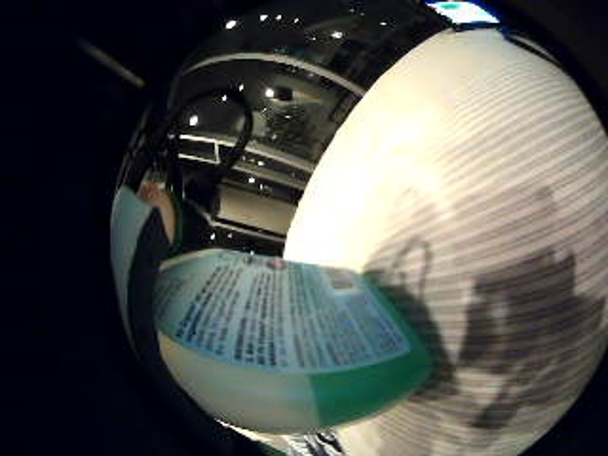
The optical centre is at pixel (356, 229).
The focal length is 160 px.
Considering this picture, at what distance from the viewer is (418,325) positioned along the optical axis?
69mm

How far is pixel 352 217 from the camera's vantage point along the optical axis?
0.537ft

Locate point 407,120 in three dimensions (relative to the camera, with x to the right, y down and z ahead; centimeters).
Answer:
(4.9, -10.5, 12.0)

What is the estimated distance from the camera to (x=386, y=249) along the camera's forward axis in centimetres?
10.8

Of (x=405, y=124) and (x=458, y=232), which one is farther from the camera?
(x=405, y=124)

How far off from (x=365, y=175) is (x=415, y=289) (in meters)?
0.13

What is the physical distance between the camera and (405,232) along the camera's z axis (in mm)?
97

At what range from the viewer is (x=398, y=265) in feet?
0.32

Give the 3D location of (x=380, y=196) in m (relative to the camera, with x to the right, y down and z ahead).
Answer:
(0.021, -0.028, 0.129)

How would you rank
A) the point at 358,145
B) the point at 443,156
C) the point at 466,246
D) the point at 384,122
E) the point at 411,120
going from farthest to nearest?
the point at 358,145 → the point at 384,122 → the point at 411,120 → the point at 443,156 → the point at 466,246

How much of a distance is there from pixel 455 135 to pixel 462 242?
6.8 cm

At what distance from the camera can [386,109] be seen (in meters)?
0.16

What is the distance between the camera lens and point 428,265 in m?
0.08

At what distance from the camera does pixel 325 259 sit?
19.8 cm

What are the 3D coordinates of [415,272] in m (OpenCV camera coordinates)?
(0.033, 0.024, 0.083)

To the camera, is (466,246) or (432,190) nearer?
(466,246)

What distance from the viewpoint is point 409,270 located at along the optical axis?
0.285 ft

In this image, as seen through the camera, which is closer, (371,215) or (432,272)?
(432,272)

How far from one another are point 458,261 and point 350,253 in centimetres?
10.2

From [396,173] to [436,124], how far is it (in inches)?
2.08

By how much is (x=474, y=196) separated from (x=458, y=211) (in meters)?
0.01

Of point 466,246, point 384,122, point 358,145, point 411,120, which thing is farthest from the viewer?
point 358,145

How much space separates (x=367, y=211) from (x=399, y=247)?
0.180ft
